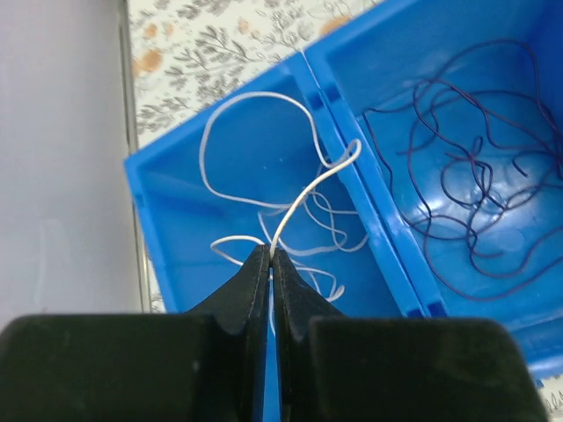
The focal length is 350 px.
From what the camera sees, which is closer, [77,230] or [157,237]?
[157,237]

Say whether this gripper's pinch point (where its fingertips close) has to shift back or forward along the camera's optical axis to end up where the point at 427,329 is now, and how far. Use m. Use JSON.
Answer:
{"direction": "back", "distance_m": 0.116}

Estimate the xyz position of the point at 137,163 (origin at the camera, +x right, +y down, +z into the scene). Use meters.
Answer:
(-0.100, -0.037, 0.251)

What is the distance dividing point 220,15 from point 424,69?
23.5 centimetres

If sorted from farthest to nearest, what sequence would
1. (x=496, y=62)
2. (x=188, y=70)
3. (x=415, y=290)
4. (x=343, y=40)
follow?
(x=188, y=70) → (x=496, y=62) → (x=343, y=40) → (x=415, y=290)

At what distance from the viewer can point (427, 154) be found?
0.919 feet

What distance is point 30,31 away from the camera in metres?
0.354

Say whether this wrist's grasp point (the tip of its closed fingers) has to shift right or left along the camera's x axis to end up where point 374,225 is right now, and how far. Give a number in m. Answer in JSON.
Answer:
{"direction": "right", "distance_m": 0.055}

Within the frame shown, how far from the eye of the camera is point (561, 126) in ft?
0.790

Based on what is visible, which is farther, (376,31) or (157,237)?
(157,237)

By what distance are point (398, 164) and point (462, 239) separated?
0.077 m

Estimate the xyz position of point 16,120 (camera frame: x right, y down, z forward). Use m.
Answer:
(-0.243, -0.088, 0.321)

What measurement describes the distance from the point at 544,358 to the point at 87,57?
53.3 cm

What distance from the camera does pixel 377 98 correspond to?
27.6 centimetres

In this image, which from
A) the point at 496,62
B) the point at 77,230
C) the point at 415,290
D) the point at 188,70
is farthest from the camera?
the point at 188,70

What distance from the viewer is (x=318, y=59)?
0.680 ft

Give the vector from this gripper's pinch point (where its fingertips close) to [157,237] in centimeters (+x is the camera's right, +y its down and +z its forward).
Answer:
(-8.1, -0.2, 9.1)

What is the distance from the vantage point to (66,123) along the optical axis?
374 millimetres

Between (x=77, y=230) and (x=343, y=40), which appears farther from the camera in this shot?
(x=77, y=230)

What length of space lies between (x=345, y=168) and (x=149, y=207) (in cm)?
14.1

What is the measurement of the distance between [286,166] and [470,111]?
158mm

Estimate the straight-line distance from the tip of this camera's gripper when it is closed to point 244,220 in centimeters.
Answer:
19.2

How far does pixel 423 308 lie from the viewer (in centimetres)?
17.4

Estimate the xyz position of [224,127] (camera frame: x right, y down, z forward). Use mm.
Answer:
(-35, -61, 244)

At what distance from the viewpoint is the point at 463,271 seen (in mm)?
264

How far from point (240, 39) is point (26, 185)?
0.840ft

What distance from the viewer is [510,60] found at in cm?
25.7
